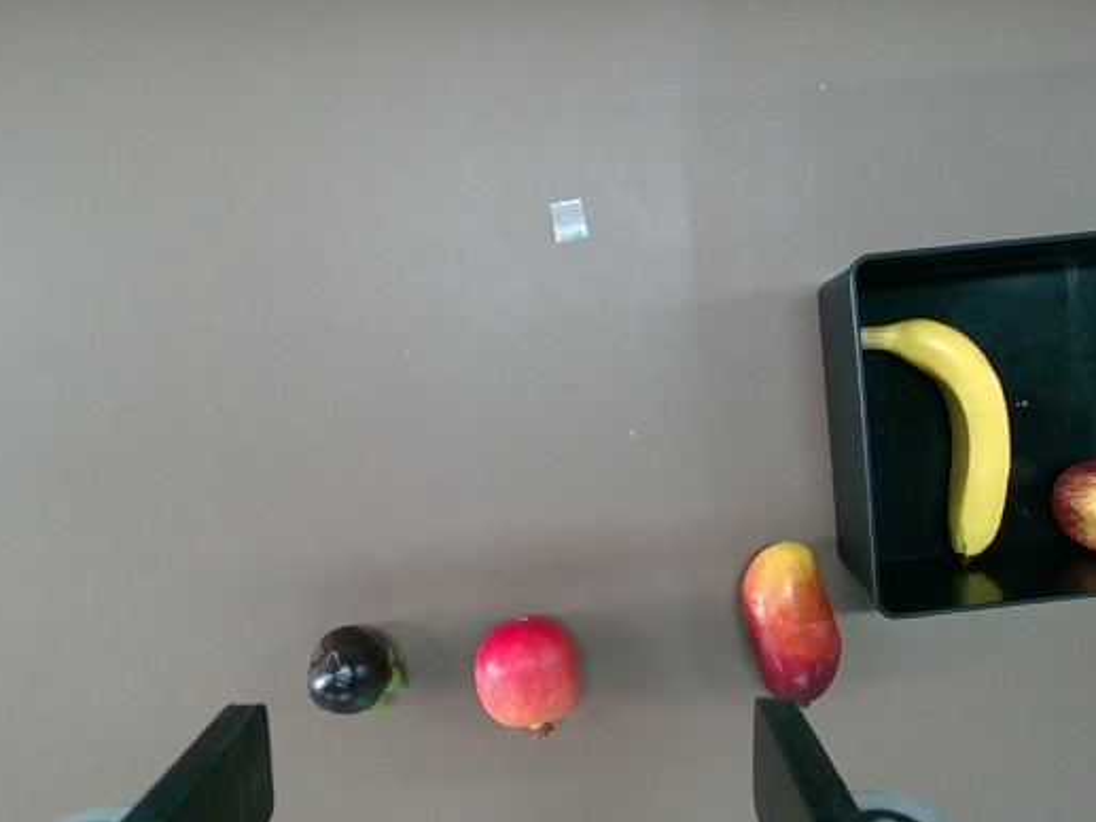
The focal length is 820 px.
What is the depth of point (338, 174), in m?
0.613
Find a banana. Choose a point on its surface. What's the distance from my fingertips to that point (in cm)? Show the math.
Where the fingertips would meet: at (516, 720), depth ≈ 16.4 cm
Banana: at (931, 346), depth ≈ 59.2 cm
Forward = object depth − fingertip depth = 59.2 − 16.4 = 42.8 cm
Right of the fingertips ≈ 27.3 cm
Down from the fingertips ≈ -10.8 cm
Straight-line distance = √(forward² + right² + down²) = √(42.8² + 27.3² + (-10.8)²) = 51.9 cm
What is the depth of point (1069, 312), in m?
0.627
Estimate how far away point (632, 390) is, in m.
0.627
